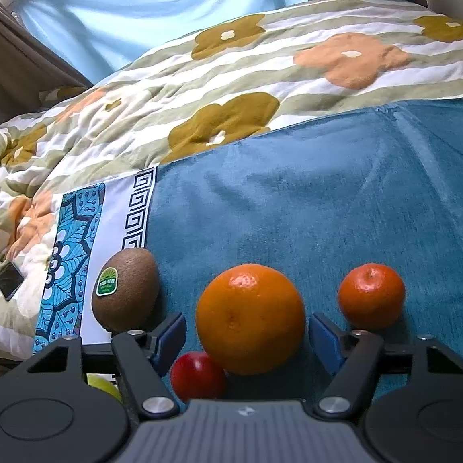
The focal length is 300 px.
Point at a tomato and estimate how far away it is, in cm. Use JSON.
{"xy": [195, 376], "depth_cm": 15.3}
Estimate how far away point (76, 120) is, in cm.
83.3
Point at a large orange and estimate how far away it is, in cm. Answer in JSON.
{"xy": [251, 316], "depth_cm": 12.7}
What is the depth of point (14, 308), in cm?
53.5
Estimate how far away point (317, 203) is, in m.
0.21
